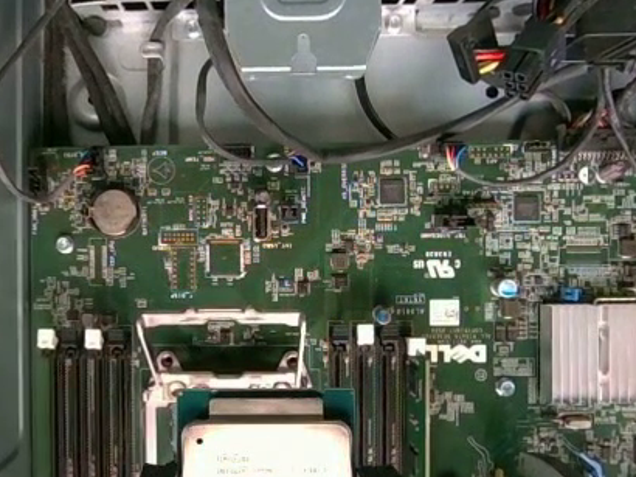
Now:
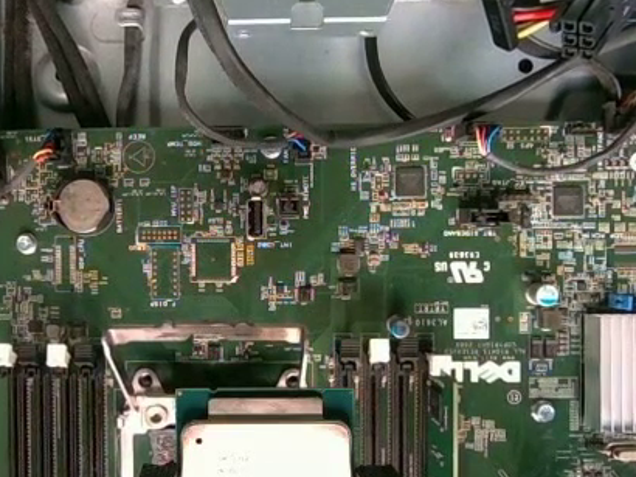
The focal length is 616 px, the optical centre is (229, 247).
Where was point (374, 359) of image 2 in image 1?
[361, 342]
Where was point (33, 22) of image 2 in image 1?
[69, 53]
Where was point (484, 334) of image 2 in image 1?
[455, 322]
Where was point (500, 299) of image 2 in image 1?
[469, 291]
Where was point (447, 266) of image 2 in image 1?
[424, 263]
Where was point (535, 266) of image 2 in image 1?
[499, 263]
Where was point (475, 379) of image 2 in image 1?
[447, 360]
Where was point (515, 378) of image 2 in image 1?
[482, 359]
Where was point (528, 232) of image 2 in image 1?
[492, 234]
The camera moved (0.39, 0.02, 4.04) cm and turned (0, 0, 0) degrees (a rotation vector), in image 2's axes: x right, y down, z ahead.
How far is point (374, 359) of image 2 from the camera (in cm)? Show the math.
Same point in image 1: (361, 342)
Lens distortion: small
With the camera's turn undone = (361, 342) rotated by (0, 0, 0) degrees = (361, 342)
Shift in y = 342 - 359 = -17 px
Pixels from centre = 342 - 247 = 95 px
Depth = (focal length · move down - pixels from centre · move ahead) / shift = (616 · 0.02 - 95 · 4.04) / (-17) = (12.32 - 383.8) / (-17) = -371.48 / (-17) = 21.9 cm
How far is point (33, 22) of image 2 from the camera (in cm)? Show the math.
Same point in image 1: (69, 53)
Lens distortion: small
With the camera's turn undone = (69, 53) rotated by (0, 0, 0) degrees = (69, 53)
Shift in x = 69 - 33 = 36 px
Pixels from centre = 69 - 229 = -160 px
Depth = (focal length · move right - pixels from centre · move ahead) / shift = (616 · 0.39 - (-160) · 4.04) / 36 = (240.24 - (-646.4)) / 36 = 886.64 / 36 = 24.6 cm
